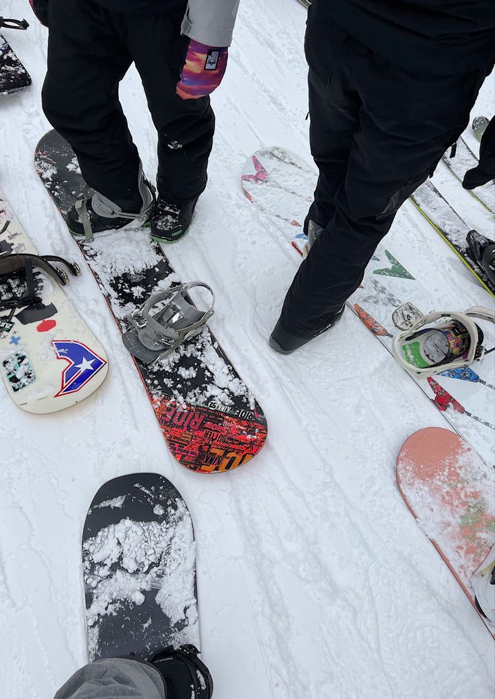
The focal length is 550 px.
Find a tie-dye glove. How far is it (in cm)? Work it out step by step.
Location: (202, 70)
Edge pixels: (185, 99), (215, 47)
Apparent size = sqrt((215 - 185)^2 + (99 - 47)^2) = 60 px
True size ≈ 15.5 cm
Distance from the camera = focal length * true size / apparent size = 550 * 15.5 / 60 = 142.1 cm
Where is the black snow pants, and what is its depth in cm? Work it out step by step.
Location: (365, 160)
Edge pixels: (309, 336), (393, 65)
Apparent size = sqrt((393 - 309)^2 + (336 - 65)^2) = 284 px
True size ≈ 69.5 cm
Distance from the camera = focal length * true size / apparent size = 550 * 69.5 / 284 = 134.6 cm
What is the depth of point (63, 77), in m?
1.578
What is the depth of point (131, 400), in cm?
186.9
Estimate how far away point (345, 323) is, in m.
2.130
